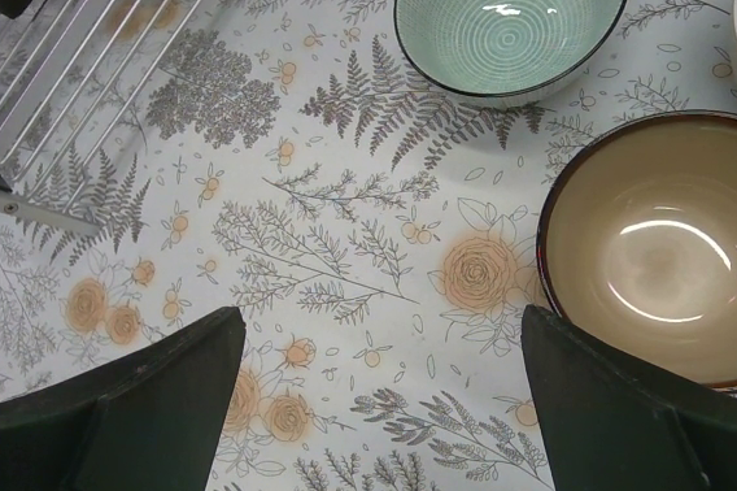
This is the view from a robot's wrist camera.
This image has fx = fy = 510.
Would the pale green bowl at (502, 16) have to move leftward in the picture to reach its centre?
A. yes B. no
A. yes
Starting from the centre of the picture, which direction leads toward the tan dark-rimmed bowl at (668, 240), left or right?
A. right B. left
A. right
